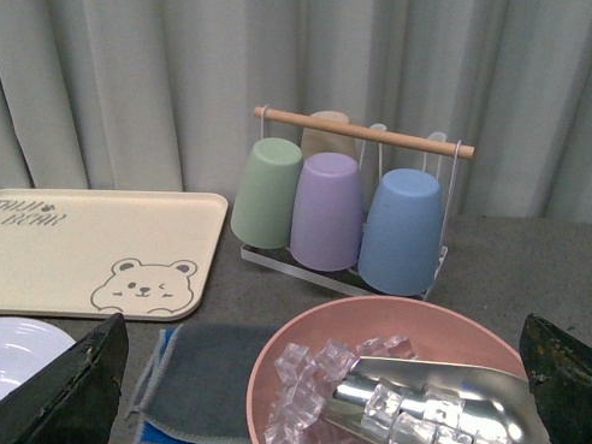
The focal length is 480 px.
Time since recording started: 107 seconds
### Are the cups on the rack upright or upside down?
Upside down

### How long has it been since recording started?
107 seconds

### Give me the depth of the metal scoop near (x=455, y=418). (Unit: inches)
12.3in, roughly.

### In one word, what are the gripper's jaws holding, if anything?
Nothing

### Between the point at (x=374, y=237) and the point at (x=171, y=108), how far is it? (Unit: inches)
Roughly 14.2in.

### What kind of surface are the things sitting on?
A dark grey tabletop

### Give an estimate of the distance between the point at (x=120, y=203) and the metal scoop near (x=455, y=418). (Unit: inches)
Somewhere around 22.3in.

